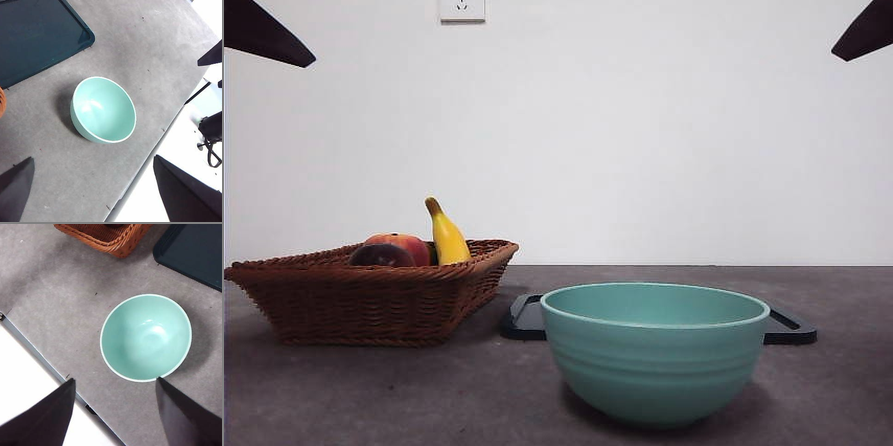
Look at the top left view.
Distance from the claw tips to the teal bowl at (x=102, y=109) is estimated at 287 mm.
